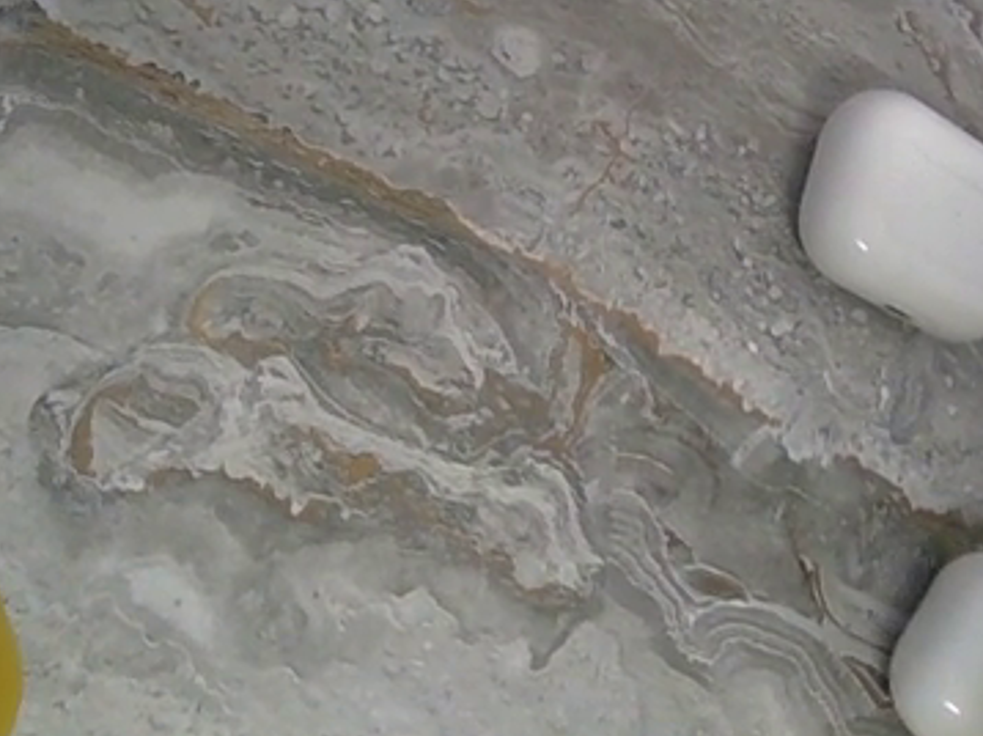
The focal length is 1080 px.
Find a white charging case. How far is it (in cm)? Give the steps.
Location: (921, 223)
Opposite edges: (873, 304), (965, 131)
Apparent span = √((965 − 873)² + (304 − 131)²) = 196 px
True span ≈ 4.3 cm
Depth = focal length × true span ÷ apparent span = 1080 × 4.3 ÷ 196 = 23.7 cm
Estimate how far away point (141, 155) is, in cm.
17.7
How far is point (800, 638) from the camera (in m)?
0.23
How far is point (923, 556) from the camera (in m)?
0.25
